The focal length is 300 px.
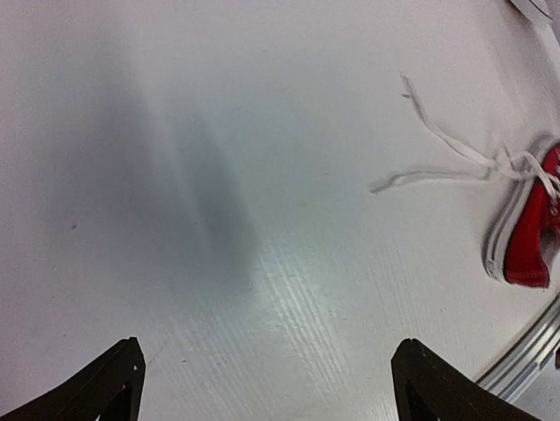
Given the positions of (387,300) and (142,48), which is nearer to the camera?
(142,48)

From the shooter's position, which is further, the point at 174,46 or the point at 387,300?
the point at 387,300

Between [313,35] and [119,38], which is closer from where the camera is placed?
[119,38]

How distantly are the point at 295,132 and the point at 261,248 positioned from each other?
0.296 ft

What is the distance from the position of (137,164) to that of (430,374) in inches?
8.32

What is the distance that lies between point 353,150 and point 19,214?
0.28 metres

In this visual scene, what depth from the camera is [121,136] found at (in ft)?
0.65

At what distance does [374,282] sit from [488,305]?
165mm

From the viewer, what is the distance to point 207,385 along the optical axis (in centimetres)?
21.1

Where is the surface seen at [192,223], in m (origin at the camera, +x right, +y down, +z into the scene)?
(-0.062, 0.009, 0.210)

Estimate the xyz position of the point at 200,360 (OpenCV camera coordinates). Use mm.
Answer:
(-61, 116, 210)

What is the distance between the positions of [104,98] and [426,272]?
30.8cm

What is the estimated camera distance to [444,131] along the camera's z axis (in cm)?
26.0

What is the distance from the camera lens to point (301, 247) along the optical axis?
0.23 m

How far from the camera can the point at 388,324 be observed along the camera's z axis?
24.5cm

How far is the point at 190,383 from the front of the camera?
0.682 feet

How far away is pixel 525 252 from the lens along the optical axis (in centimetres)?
23.7

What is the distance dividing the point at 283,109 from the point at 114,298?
0.19 m

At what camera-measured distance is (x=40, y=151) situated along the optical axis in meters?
0.18

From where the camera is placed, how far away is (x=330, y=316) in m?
0.23

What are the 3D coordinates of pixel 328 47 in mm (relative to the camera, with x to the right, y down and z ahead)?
(42, -139, 234)
